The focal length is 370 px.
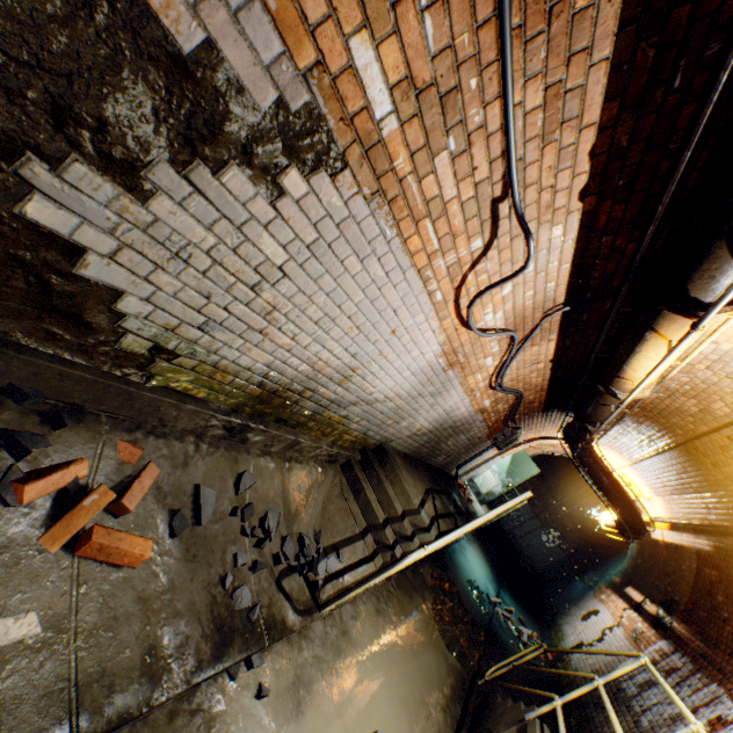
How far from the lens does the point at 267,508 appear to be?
316cm

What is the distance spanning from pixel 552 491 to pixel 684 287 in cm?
1743

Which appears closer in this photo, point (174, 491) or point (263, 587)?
point (174, 491)

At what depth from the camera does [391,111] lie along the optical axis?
5.00 ft

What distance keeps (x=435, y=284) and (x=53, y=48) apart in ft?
7.02

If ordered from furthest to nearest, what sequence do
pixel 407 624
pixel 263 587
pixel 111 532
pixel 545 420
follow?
pixel 545 420
pixel 407 624
pixel 263 587
pixel 111 532

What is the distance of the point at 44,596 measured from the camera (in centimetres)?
159

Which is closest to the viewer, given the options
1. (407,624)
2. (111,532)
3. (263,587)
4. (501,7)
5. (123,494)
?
(501,7)

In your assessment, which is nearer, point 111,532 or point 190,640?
point 111,532

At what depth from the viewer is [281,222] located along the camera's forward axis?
5.64 ft

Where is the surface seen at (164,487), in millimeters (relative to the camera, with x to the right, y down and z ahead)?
(-1248, 747, 2280)

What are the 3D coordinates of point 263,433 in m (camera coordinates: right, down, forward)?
(-0.85, 0.55, 3.06)

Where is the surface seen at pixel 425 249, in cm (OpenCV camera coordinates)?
(36, -72, 230)

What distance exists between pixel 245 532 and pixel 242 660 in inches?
30.5

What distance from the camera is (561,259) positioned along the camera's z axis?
2.89 m

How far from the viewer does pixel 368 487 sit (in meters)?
4.54

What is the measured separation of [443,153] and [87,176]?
147 cm

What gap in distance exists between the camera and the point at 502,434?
838 cm

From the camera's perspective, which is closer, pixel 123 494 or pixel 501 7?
pixel 501 7

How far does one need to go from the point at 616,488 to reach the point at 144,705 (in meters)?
8.71

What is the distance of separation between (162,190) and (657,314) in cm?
302

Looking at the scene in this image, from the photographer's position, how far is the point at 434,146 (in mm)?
1737

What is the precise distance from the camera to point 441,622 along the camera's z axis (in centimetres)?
572
